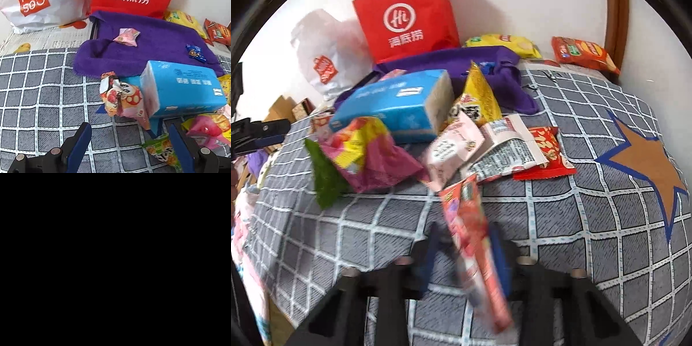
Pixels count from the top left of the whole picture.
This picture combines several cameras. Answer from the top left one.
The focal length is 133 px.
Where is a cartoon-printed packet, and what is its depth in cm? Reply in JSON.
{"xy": [121, 97], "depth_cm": 16.3}
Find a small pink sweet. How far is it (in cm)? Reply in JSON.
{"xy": [126, 37], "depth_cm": 28.9}
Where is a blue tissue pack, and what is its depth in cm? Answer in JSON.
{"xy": [184, 89], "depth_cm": 19.2}
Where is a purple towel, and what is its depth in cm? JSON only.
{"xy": [154, 42], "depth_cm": 33.5}
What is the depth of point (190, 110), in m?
0.201
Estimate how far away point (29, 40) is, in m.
0.260
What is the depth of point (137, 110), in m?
0.174
